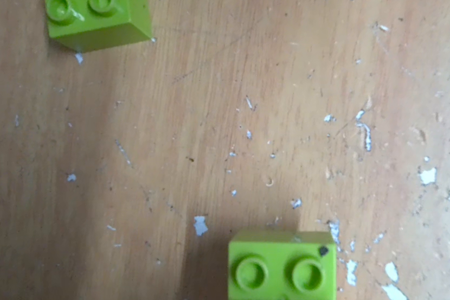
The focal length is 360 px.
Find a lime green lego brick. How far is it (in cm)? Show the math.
Position in the image: (279, 264)
Opposite edges: (228, 266), (335, 268)
Size in pixels = sqrt((335 - 228)**2 + (268 - 266)**2) = 107 px
Actual size ~ 2.8 cm
Distance = focal length * actual size / size in pixels = 360 * 2.8 / 107 = 9.4 cm
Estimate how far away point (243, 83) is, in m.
0.144
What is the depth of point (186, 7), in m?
0.146
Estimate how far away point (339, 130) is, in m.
0.142
